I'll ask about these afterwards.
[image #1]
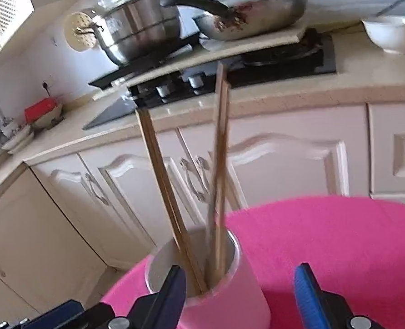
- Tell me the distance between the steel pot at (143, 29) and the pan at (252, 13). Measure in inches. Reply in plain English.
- The steel pot at (143, 29) and the pan at (252, 13) are 13.3 in apart.
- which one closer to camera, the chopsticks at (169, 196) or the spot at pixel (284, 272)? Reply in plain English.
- Checking the chopsticks at (169, 196) against the spot at pixel (284, 272), the one with less depth is the chopsticks at (169, 196).
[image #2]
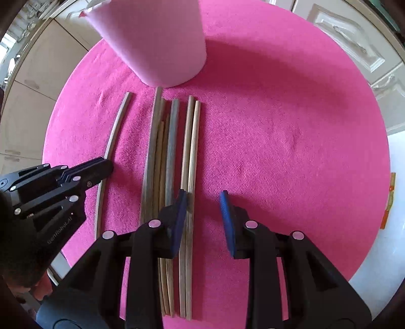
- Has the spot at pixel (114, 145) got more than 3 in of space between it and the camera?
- yes
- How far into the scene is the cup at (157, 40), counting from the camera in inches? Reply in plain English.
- The z-distance from the camera to the cup at (157, 40) is 3.1 in.
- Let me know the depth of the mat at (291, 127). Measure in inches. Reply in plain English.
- The distance between the lens and the mat at (291, 127) is 5.0 in.
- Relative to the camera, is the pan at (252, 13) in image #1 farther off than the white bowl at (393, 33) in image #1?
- yes
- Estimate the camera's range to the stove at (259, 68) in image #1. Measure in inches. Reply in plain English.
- The distance between the lens and the stove at (259, 68) in image #1 is 26.1 in.
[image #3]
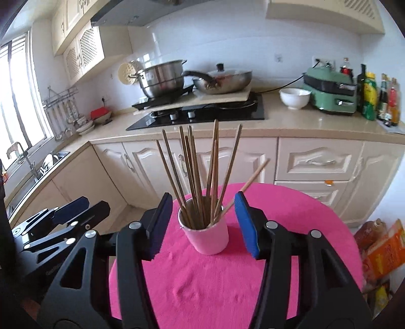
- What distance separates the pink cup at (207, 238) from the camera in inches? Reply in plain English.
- The pink cup at (207, 238) has a depth from the camera of 9.3 in.
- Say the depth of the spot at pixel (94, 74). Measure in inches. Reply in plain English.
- The depth at the spot at pixel (94, 74) is 44.8 in.
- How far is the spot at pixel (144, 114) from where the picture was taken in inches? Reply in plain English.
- From the viewpoint of this photo, the spot at pixel (144, 114) is 42.3 in away.
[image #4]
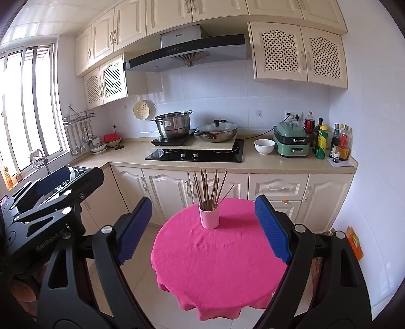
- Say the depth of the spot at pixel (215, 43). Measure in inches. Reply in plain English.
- The range from the camera to the spot at pixel (215, 43) is 29.0 in.
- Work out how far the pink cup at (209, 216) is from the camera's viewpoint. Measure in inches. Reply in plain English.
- The pink cup at (209, 216) sits 23.5 in from the camera.
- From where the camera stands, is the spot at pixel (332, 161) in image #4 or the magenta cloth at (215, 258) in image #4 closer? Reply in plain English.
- Between the spot at pixel (332, 161) in image #4 and the magenta cloth at (215, 258) in image #4, the one closer to the camera is the magenta cloth at (215, 258) in image #4.
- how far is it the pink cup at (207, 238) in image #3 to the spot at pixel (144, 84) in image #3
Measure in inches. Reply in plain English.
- Taking depth into account, the pink cup at (207, 238) in image #3 and the spot at pixel (144, 84) in image #3 are 32.8 in apart.
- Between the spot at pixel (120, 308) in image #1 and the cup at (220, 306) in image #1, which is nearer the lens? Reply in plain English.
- Of the cup at (220, 306) in image #1 and the spot at pixel (120, 308) in image #1, the one in front from the camera's view is the cup at (220, 306) in image #1.
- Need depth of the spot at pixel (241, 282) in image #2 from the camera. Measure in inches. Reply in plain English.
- Measured from the camera, the spot at pixel (241, 282) in image #2 is 4.6 in away.
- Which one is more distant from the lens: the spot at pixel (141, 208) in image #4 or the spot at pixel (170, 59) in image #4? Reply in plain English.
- Of the spot at pixel (141, 208) in image #4 and the spot at pixel (170, 59) in image #4, the more distant from the viewpoint is the spot at pixel (170, 59) in image #4.
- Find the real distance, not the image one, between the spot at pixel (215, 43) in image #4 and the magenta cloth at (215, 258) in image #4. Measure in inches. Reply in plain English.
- From the spot at pixel (215, 43) in image #4 to the magenta cloth at (215, 258) in image #4 it is 41.7 in.
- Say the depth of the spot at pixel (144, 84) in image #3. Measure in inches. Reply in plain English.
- The spot at pixel (144, 84) in image #3 has a depth from the camera of 30.3 in.
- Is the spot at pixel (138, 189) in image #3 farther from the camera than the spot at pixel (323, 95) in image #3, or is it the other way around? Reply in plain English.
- Seen from the camera, of the spot at pixel (138, 189) in image #3 and the spot at pixel (323, 95) in image #3 the further one is the spot at pixel (138, 189) in image #3.
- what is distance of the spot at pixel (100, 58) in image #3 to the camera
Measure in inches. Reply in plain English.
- The picture puts the spot at pixel (100, 58) in image #3 at a depth of 31.4 in.
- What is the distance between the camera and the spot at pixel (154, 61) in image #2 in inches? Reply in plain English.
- From the lens, the spot at pixel (154, 61) in image #2 is about 3.9 in away.
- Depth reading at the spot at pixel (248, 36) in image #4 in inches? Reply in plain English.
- By my estimate, the spot at pixel (248, 36) in image #4 is 37.6 in from the camera.
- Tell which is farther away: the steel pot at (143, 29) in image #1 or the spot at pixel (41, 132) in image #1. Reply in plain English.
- For the steel pot at (143, 29) in image #1 versus the spot at pixel (41, 132) in image #1, the deeper object is the spot at pixel (41, 132) in image #1.
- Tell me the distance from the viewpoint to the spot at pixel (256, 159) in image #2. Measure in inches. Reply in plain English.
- The spot at pixel (256, 159) in image #2 sits 5.0 in from the camera.
